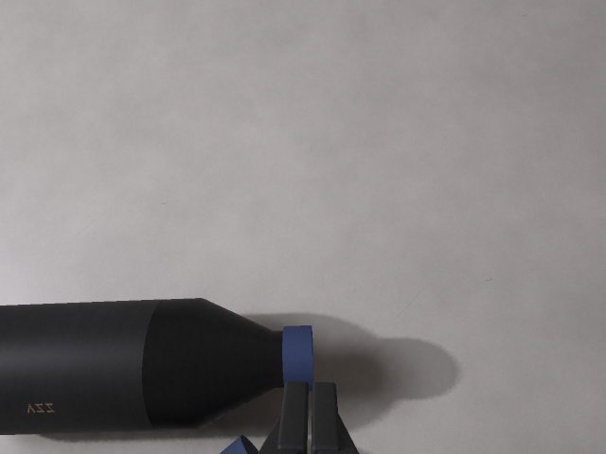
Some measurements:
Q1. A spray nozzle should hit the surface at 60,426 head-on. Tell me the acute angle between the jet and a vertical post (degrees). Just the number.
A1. 64

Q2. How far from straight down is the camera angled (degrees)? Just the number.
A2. 21

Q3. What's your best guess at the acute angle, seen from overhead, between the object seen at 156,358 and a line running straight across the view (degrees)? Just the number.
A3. 2

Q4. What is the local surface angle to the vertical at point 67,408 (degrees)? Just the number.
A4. 50

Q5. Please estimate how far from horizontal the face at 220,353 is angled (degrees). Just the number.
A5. 26

